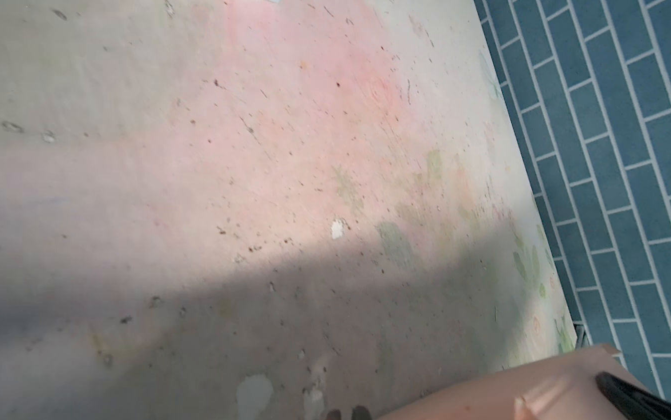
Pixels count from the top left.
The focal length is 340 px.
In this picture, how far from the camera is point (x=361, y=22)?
30.7 cm
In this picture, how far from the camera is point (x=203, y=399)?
13.3 cm
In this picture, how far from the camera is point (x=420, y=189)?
30.6 cm
